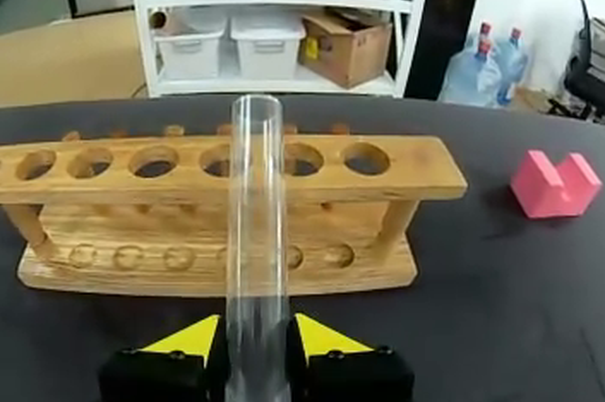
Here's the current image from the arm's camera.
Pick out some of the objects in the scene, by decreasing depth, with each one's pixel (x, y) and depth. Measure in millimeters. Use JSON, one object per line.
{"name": "white storage shelf", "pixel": [230, 79], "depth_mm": 1534}
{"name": "white plastic bin", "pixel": [191, 52], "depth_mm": 1437}
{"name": "white plastic bin", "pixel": [268, 40], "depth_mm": 1393}
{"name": "cardboard box", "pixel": [348, 48], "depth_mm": 1389}
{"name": "pink block", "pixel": [542, 190], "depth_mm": 224}

